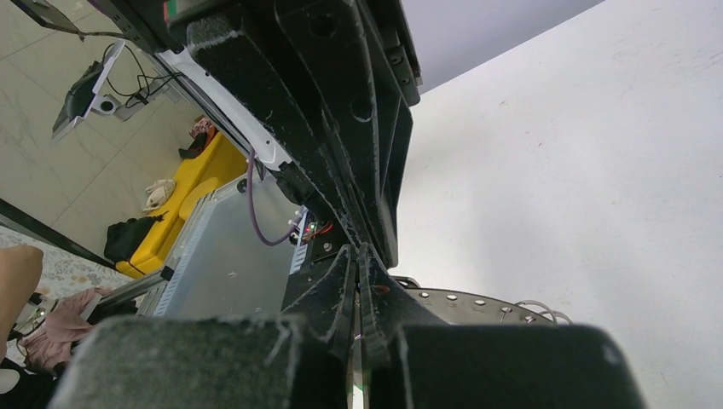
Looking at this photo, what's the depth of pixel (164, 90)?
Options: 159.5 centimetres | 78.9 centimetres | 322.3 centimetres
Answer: 78.9 centimetres
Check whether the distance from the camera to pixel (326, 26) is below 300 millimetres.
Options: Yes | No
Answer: Yes
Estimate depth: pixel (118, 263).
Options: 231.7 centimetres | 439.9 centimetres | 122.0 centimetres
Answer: 231.7 centimetres
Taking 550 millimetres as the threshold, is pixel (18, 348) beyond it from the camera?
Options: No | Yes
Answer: Yes
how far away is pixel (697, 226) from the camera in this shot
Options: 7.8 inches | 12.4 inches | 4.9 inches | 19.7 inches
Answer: 12.4 inches
